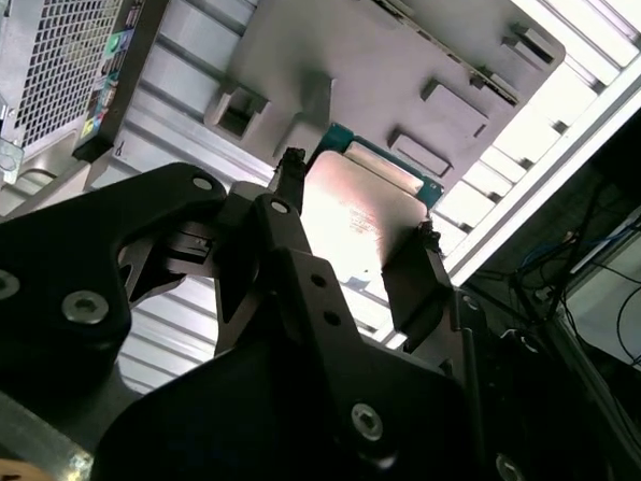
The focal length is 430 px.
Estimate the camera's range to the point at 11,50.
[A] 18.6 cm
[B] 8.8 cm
A
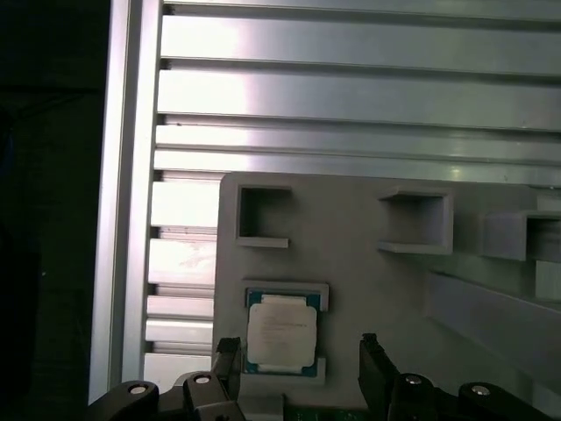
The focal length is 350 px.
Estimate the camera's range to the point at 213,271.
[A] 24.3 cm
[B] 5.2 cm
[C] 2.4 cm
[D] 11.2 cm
A
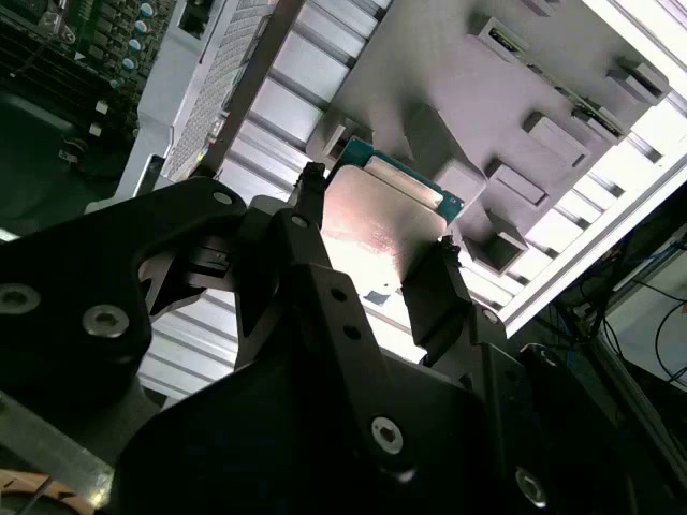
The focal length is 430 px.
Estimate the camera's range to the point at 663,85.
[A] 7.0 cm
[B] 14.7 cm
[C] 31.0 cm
C
